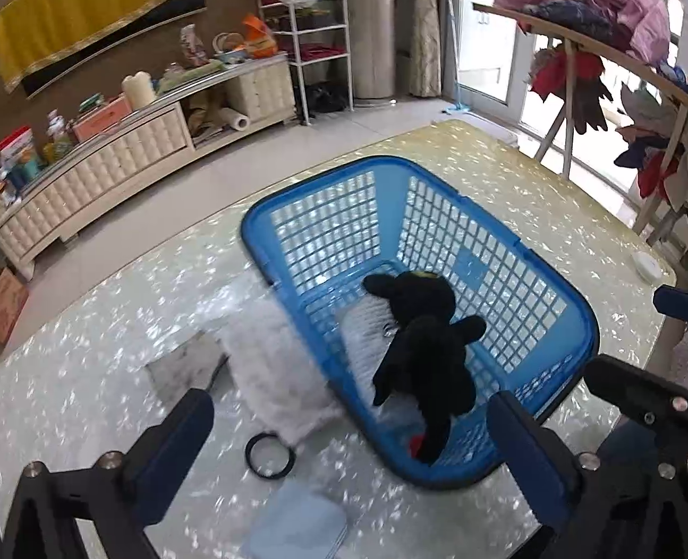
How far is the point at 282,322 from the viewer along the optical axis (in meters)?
0.328

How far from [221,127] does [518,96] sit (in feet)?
5.320

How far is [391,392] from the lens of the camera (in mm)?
243

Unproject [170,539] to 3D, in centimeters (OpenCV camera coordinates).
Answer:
(-16.6, 24.2, 20.0)

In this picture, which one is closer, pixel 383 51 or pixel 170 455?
pixel 170 455

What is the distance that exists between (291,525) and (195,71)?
160.9 centimetres

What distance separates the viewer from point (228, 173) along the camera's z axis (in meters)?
1.345

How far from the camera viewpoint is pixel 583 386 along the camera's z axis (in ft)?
0.878

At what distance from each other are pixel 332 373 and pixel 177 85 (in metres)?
1.538

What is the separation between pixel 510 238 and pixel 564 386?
0.400ft

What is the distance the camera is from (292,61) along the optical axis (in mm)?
1341

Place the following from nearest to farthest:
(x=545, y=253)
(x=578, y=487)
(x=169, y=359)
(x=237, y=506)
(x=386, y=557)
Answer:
(x=578, y=487)
(x=386, y=557)
(x=237, y=506)
(x=169, y=359)
(x=545, y=253)

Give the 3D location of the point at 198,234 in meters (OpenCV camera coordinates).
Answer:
(-0.219, -0.070, 0.456)

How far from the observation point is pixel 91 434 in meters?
0.264

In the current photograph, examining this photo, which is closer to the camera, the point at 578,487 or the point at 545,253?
the point at 578,487

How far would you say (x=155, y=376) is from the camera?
302mm

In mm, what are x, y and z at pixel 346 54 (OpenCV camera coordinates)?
(11, -1195, 1431)

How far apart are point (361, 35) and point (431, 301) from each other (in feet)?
5.841

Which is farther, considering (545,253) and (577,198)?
(577,198)

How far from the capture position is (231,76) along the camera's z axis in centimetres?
123.5

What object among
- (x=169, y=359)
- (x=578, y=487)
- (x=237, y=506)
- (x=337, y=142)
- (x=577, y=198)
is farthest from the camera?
(x=337, y=142)

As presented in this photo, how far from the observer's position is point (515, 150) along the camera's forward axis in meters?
0.566

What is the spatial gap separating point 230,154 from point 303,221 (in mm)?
1386
